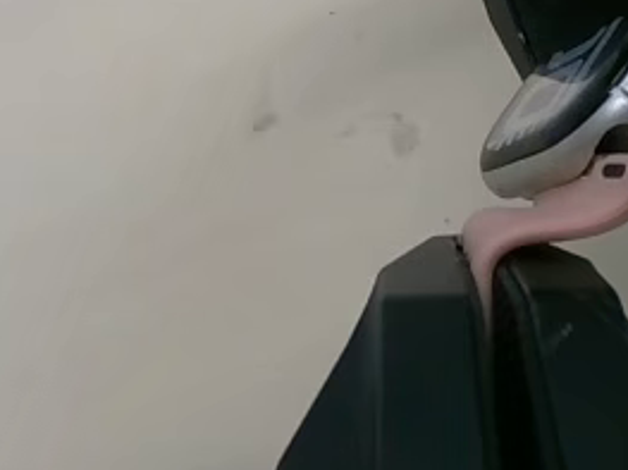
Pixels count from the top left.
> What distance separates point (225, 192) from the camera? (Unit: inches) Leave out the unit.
11.5
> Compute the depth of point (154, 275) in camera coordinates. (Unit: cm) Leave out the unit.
28.3
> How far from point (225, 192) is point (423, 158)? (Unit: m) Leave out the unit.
0.066
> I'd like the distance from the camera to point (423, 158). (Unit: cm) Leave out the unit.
25.9
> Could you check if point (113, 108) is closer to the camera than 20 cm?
no
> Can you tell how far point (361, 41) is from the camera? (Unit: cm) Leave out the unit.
30.8
